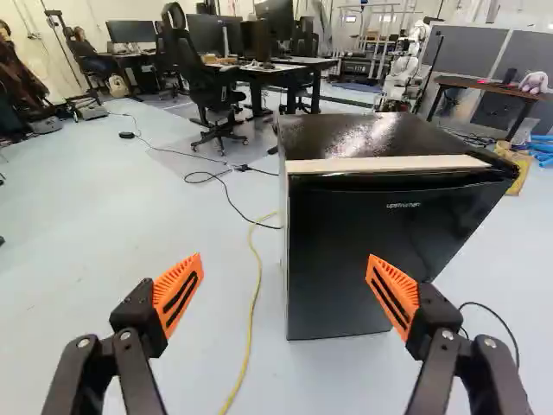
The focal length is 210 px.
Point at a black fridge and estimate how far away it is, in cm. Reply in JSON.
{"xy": [338, 258], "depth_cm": 52.4}
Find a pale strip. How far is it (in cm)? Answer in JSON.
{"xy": [380, 165], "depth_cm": 41.6}
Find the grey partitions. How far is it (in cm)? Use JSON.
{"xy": [471, 56], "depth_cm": 232.1}
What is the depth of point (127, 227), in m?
1.418
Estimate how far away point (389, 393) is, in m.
0.740
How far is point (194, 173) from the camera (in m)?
1.984
